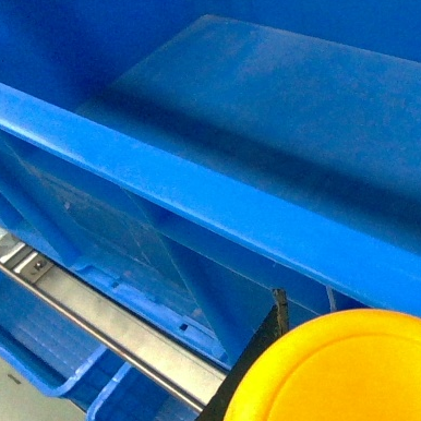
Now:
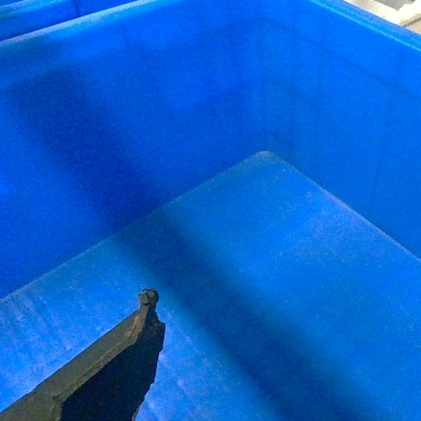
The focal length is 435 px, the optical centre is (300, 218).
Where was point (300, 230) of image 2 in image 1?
[250, 57]
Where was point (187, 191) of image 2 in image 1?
[148, 53]
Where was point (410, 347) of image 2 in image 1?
[355, 104]
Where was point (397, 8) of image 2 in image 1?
out of view
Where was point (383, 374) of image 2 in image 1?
[338, 124]
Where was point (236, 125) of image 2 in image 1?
out of view
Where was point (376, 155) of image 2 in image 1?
out of view
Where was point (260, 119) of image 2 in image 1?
out of view
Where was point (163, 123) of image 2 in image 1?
out of view
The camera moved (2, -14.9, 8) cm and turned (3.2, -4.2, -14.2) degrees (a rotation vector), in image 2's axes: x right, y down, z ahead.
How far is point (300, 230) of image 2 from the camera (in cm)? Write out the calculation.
Same point in image 1: (250, 57)
Lens distortion: small
Corrected for the turn = (250, 57) rotated by (-3.2, 4.2, 14.2) degrees = (320, 81)
Disparity in y = 81 − 230 = -149 px
Pixels from centre = 81 − 218 = -137 px
Depth = (focal length × move down − pixels from centre × move ahead) / disparity = (435 × (-14.9) − (-137) × 8) / (-149) = (-6481.5 − (-1096)) / (-149) = -5385.5 / (-149) = 36.1 cm
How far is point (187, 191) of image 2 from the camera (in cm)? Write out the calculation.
Same point in image 1: (148, 53)
Lens distortion: small
Corrected for the turn = (148, 53) rotated by (-3.2, 4.2, 14.2) degrees = (225, 56)
Disparity in y = 56 − 191 = -135 px
Pixels from centre = 56 − 218 = -162 px
Depth = (focal length × move down − pixels from centre × move ahead) / disparity = (435 × (-14.9) − (-162) × 8) / (-135) = (-6481.5 − (-1296)) / (-135) = -5185.5 / (-135) = 38.4 cm
